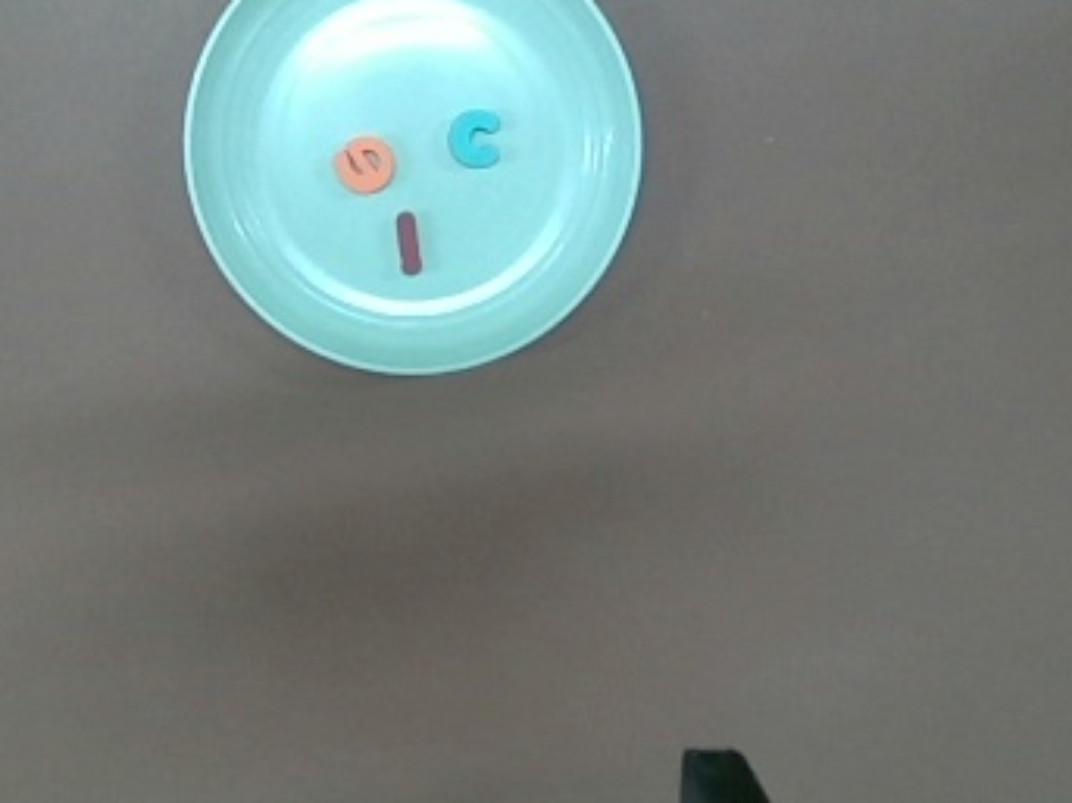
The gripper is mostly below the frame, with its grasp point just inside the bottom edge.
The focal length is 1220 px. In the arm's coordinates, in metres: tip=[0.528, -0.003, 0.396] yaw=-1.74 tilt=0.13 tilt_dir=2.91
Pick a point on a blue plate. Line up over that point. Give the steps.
Blue plate: pixel (410, 110)
Going straight down, the gripper lands at: (386, 272)
Gap right in the image ~ 0.012 m
Gap up in the image ~ 0.071 m
Image right, in the arm's axes = (cos(yaw), sin(yaw)) = (cos(-1.74), sin(-1.74)) = (-0.168, -0.986)
Image up, in the arm's axes = (-sin(yaw), cos(yaw)) = (0.986, -0.168)
Move = gap right * image right + gap up * image up = 0.012 * (-0.168, -0.986) + 0.071 * (0.986, -0.168) = (0.068, -0.024) m
Target = tip + move = (0.528, -0.003) + (0.068, -0.024) = (0.596, -0.027) m
Distance to move = sqrt(0.068**2 + (-0.024)**2) = 0.072 m
Lined up before the move (within 0.02 m)? 0.072 >= 0.02, so no
